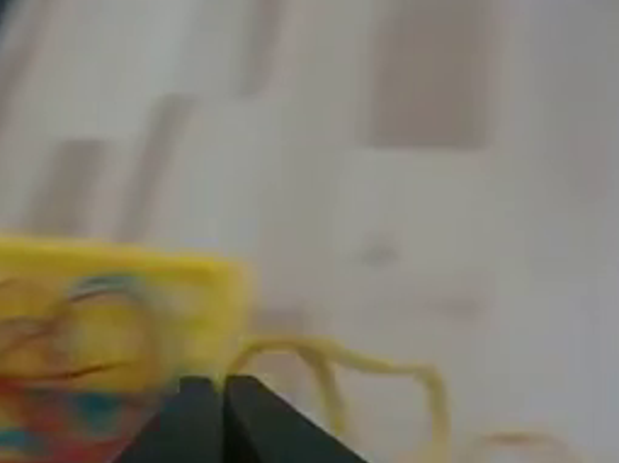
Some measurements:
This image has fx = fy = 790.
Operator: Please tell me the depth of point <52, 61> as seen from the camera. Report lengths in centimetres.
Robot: The camera is 36.4 cm from point <52, 61>.
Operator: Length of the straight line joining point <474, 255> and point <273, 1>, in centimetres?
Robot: 16.0 cm or so.
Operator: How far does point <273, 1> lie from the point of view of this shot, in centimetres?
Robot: Somewhere near 36.9 cm.
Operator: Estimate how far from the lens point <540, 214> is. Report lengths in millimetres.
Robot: Approximately 290 mm.
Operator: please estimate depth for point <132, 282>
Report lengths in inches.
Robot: I'd say 9.0 in.
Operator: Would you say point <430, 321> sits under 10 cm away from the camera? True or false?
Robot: false
